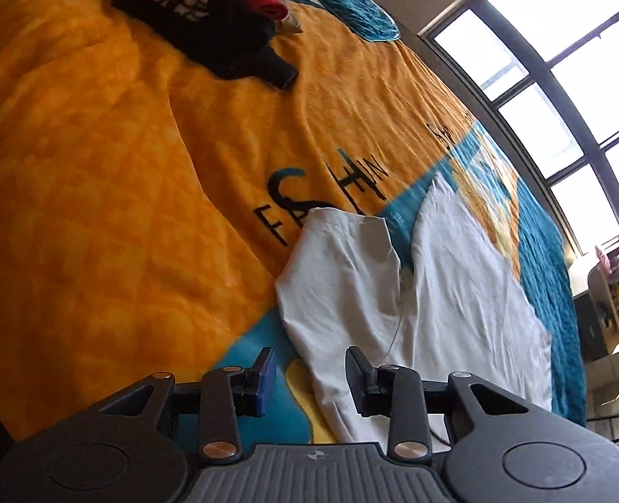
Checking pixel (x=287, y=238) against the blanket near (x=94, y=165), the one with less depth is the blanket near (x=94, y=165).
The distance separating the blanket near (x=94, y=165) and pixel (x=457, y=354) is roughly 0.36 m.
The camera sees pixel (x=457, y=354) at a depth of 0.32 m.
In the comparison between pixel (x=439, y=70) and pixel (x=152, y=199), the closer to the camera is pixel (x=152, y=199).
Between pixel (x=152, y=199) and pixel (x=439, y=70), the distance is 2.13 m.
